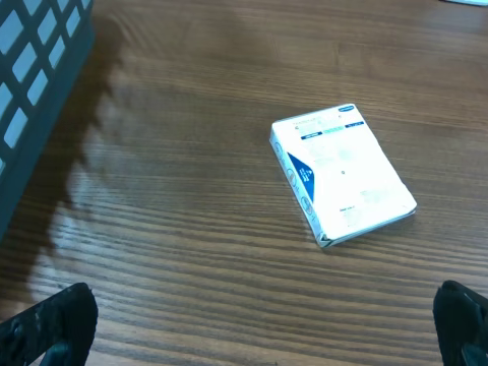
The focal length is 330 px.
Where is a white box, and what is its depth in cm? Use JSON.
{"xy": [353, 194], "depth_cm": 24.9}
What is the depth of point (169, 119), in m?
0.29
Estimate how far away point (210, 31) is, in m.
0.35
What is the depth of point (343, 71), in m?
0.35
